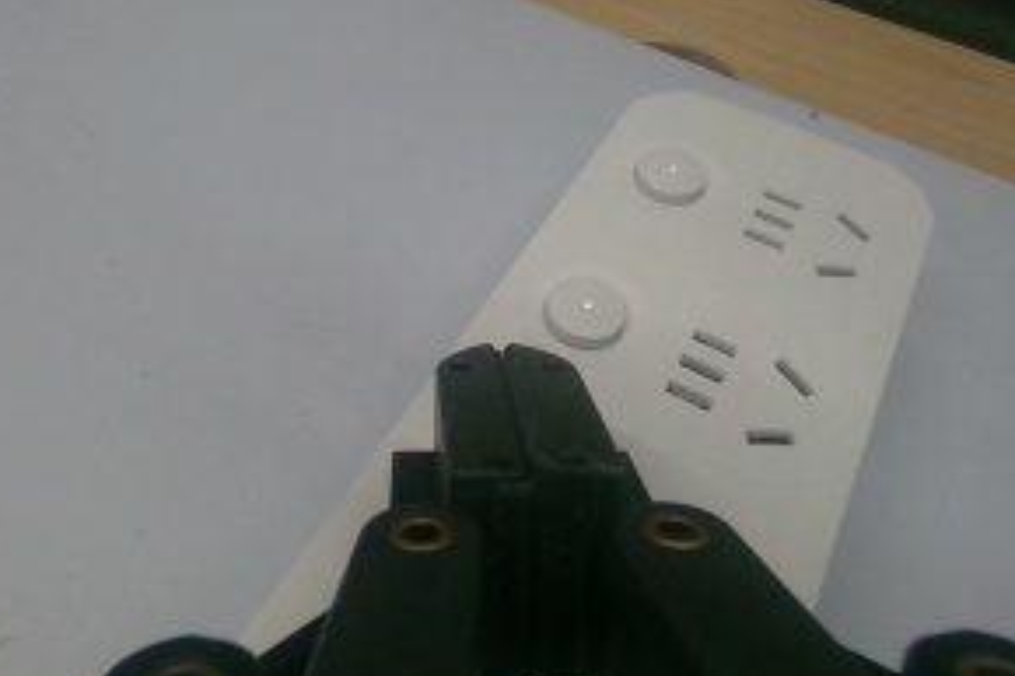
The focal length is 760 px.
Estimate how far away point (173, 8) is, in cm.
23.5
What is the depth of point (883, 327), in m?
0.13
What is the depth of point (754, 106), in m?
0.21
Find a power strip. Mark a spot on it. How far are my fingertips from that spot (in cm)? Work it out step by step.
Where the fingertips would meet: at (475, 404), depth ≈ 11.2 cm
Power strip: at (712, 274), depth ≈ 13.7 cm
Ahead = object depth - fingertip depth = 13.7 - 11.2 = 2.5 cm
Right of the fingertips ≈ 4.5 cm
Down from the fingertips ≈ -2.2 cm
Straight-line distance = √(ahead² + right² + down²) = √(2.5² + 4.5² + (-2.2)²) = 5.6 cm
